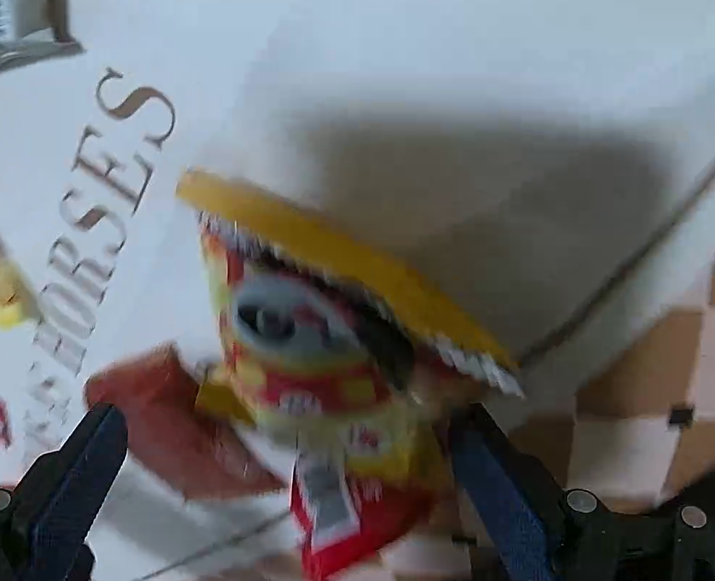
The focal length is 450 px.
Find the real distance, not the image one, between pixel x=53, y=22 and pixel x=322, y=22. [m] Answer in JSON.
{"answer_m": 0.081}
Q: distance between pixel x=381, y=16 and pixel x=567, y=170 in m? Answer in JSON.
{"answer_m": 0.057}
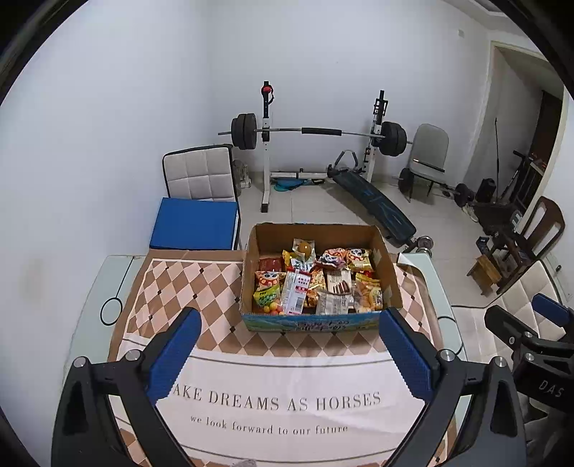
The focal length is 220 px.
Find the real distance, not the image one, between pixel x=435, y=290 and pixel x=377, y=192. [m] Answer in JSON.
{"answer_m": 1.432}
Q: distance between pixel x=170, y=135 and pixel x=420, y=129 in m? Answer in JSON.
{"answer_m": 2.142}
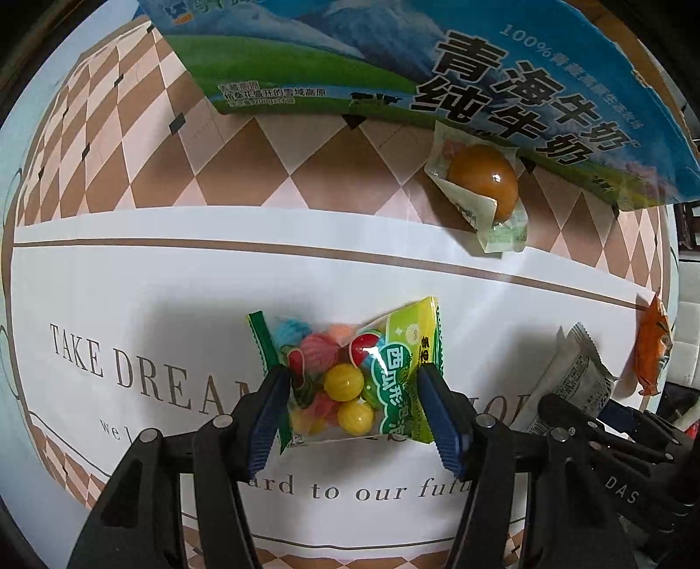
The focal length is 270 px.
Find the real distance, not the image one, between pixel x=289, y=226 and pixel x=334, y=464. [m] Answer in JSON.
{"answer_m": 0.137}
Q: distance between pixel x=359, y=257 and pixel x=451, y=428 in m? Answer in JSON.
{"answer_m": 0.087}
